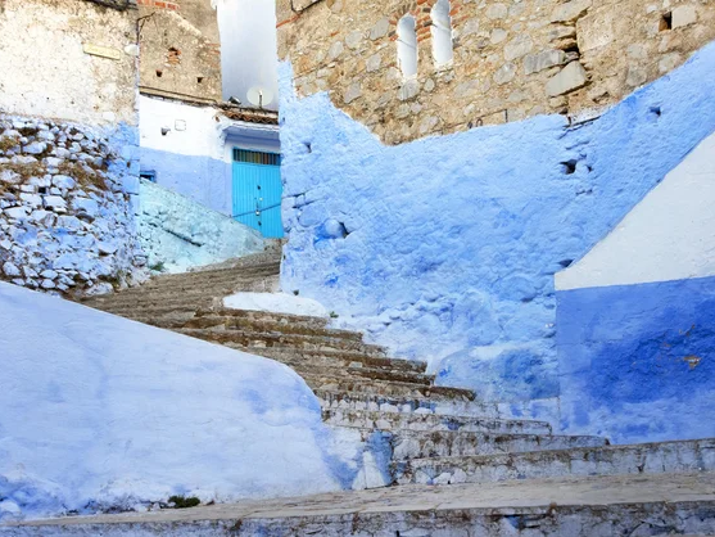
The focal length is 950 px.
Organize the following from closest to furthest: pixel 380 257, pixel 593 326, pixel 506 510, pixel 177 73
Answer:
1. pixel 506 510
2. pixel 593 326
3. pixel 380 257
4. pixel 177 73

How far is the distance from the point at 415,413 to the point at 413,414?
27 cm

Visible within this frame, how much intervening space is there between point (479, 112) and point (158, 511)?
4.27m

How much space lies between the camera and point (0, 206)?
8.97 meters

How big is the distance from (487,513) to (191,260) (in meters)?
9.43

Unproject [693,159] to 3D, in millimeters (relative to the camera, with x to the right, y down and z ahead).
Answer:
(1959, -632, 5577)

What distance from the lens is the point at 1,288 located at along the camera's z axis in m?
4.23

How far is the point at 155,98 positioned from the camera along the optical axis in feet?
53.8

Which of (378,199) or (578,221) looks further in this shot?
(378,199)

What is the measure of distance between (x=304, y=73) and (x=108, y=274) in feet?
9.44

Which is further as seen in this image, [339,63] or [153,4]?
[153,4]

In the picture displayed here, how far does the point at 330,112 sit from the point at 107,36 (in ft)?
10.6

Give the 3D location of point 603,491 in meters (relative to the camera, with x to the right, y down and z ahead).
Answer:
(0.75, 0.68, 2.91)

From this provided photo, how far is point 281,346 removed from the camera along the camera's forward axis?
6422mm

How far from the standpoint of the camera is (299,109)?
861 cm

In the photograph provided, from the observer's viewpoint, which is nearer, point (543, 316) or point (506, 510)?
point (506, 510)

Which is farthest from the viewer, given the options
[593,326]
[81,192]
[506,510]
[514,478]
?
[81,192]

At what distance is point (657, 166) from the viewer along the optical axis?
19.4ft

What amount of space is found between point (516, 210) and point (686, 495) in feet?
13.9

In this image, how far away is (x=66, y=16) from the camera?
9.81 m

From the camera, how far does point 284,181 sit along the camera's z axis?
339 inches

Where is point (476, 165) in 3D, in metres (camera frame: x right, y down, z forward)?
(0.88, -0.76, 7.04)

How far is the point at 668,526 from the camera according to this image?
2467 mm
